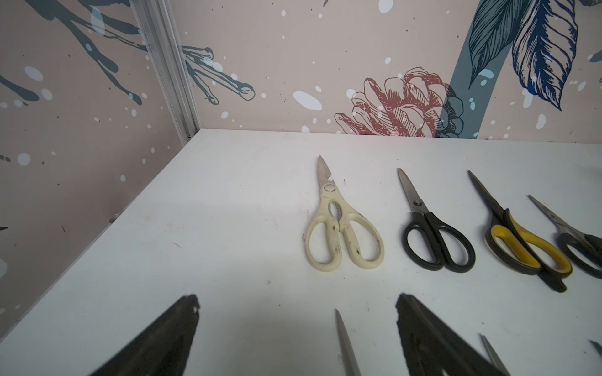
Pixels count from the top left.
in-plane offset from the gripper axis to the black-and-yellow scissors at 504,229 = Right by 9.3 in, down by 2.5 in.
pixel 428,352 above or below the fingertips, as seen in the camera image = Below.
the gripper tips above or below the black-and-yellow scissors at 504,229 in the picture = Below.
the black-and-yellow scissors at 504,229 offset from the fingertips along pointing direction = 5.1 in.
